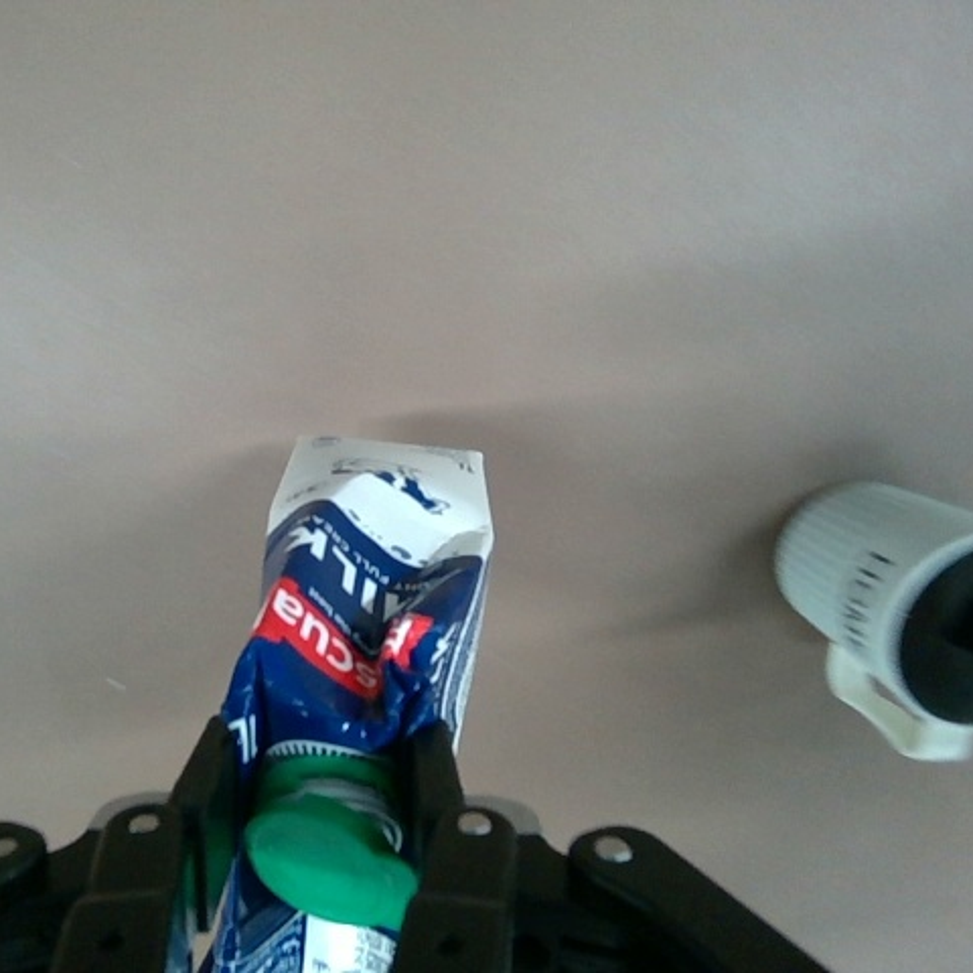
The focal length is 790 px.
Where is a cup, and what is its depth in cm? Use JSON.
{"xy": [903, 576], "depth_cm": 29.7}
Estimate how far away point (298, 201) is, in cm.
36.1
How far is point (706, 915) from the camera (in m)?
0.096
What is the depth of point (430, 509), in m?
0.190
